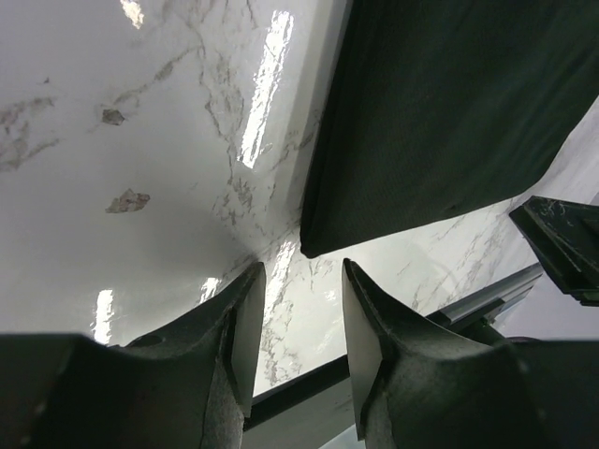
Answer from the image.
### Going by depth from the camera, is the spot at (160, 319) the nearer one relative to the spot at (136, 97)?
nope

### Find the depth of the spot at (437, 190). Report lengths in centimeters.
18.3

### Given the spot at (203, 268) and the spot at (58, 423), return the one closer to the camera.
spot at (58, 423)

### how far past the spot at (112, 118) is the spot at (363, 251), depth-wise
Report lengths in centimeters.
11.2

